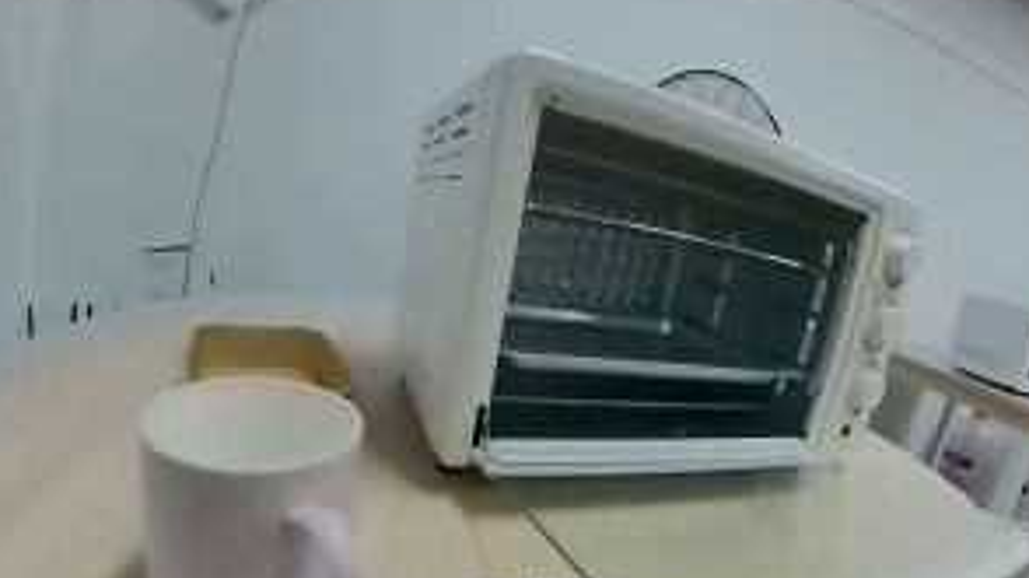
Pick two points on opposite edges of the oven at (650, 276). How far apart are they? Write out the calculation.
Actual span ≈ 25.5 cm
Opposite edges: (614, 479), (683, 100)
Span in the image = √((683 − 614)² + (479 − 100)²) = 385 px
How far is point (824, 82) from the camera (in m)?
1.801
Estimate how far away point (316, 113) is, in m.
1.630
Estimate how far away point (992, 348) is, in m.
1.239
